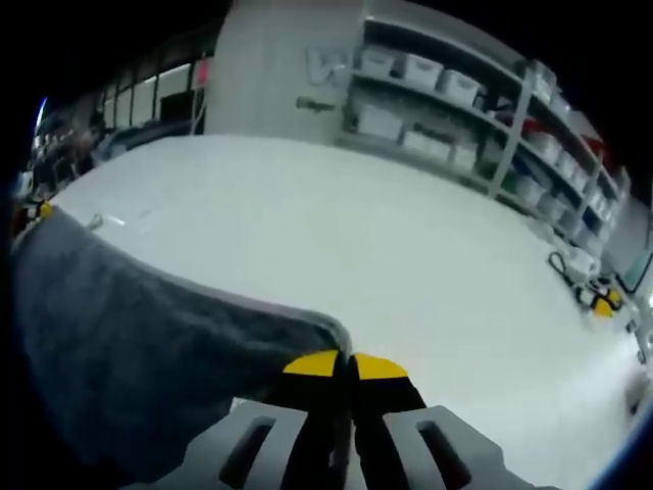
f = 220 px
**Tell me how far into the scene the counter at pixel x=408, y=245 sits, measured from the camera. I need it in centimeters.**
From the lens, the counter at pixel x=408, y=245 is about 24 centimeters away.

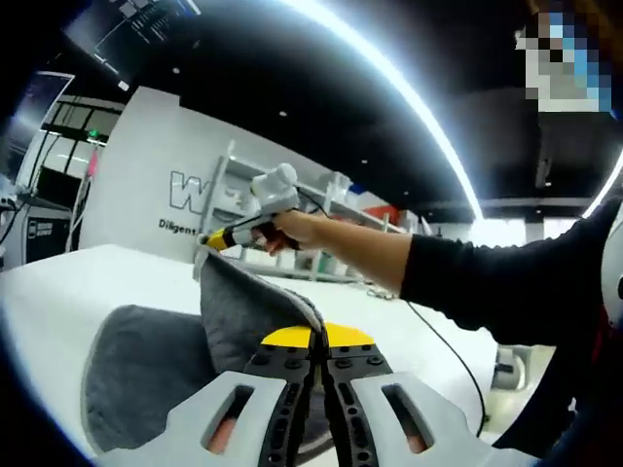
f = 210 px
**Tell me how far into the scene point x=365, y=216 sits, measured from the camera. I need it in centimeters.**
From the lens, point x=365, y=216 is about 348 centimeters away.

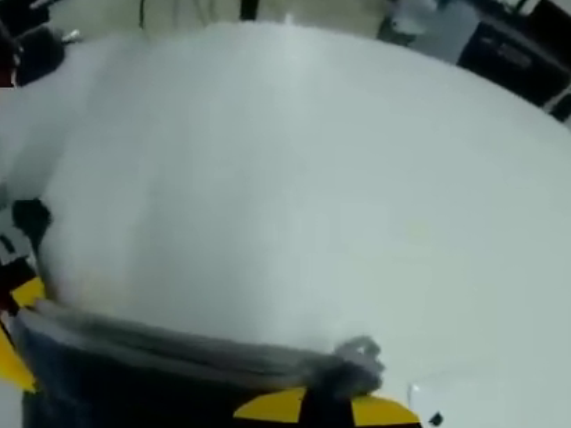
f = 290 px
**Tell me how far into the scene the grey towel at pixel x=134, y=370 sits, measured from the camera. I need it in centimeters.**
From the lens, the grey towel at pixel x=134, y=370 is about 13 centimeters away.

